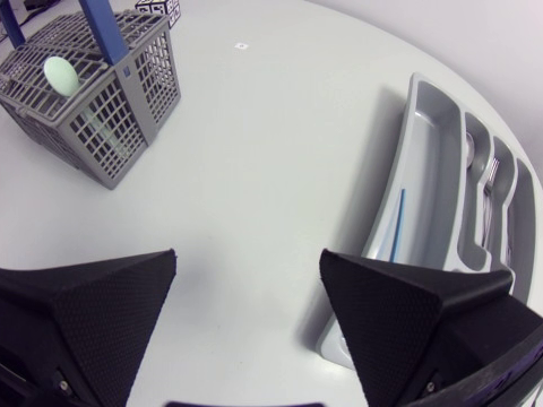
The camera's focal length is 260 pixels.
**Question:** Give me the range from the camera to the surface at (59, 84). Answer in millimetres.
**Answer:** Approximately 118 mm.

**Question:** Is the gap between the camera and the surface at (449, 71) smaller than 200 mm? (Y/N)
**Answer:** N

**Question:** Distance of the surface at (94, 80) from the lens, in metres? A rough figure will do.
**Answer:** The depth is 0.14 m.

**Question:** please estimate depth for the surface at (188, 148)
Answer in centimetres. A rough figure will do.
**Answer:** Approximately 26 cm.

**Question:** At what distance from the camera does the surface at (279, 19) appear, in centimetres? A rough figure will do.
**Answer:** 39 cm, roughly.

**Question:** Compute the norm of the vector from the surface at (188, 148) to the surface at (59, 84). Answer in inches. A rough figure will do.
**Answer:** 6 in

